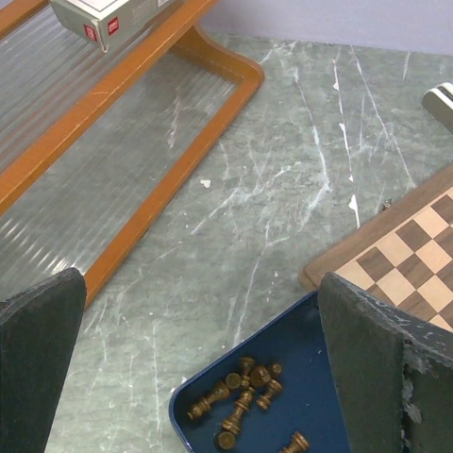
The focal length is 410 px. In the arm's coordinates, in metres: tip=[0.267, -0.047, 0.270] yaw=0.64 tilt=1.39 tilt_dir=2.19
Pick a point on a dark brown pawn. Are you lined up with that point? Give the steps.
Dark brown pawn: pixel (219, 394)
Going straight down, the gripper lands at: (184, 383)
Gap right in the picture ≈ 0.032 m
Gap up in the picture ≈ -0.011 m
Picture right, in the arm's axes = (cos(yaw), sin(yaw)) = (cos(0.64), sin(0.64)) = (0.802, 0.597)
Picture up, in the arm's axes = (-sin(yaw), cos(yaw)) = (-0.597, 0.802)
Move = gap right * picture right + gap up * picture up = 0.032 * (0.802, 0.597) + (-0.011) * (-0.597, 0.802) = (0.032, 0.010) m
Goal = tip + move = (0.267, -0.047) + (0.032, 0.010) = (0.299, -0.037) m
Distance to move = sqrt(0.032^2 + 0.010^2) = 0.034 m
Lined up (within 0.02 m)? 0.034 >= 0.02, so no
